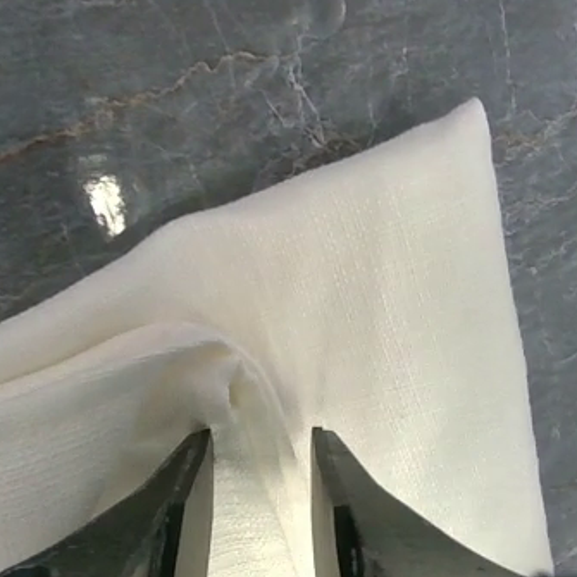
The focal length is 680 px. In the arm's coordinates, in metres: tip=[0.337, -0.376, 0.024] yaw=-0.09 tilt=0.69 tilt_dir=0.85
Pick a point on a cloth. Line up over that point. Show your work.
Cloth: pixel (336, 300)
Where the gripper would land: (257, 445)
Error right in the picture ≈ 0.019 m
Error up in the picture ≈ 0.031 m
Picture right, in the arm's axes = (cos(yaw), sin(yaw)) = (cos(-0.09), sin(-0.09)) = (0.996, -0.090)
Picture up, in the arm's axes = (-sin(yaw), cos(yaw)) = (0.090, 0.996)
Move = error right × picture right + error up × picture up = 0.019 × (0.996, -0.090) + 0.031 × (0.090, 0.996) = (0.022, 0.029) m
Target = tip + move = (0.337, -0.376) + (0.022, 0.029) = (0.359, -0.347) m
Distance to move = √(0.022² + 0.029²) = 0.036 m
Lined up to begin with (within 0.02 m)? 0.036 ≥ 0.02, so no
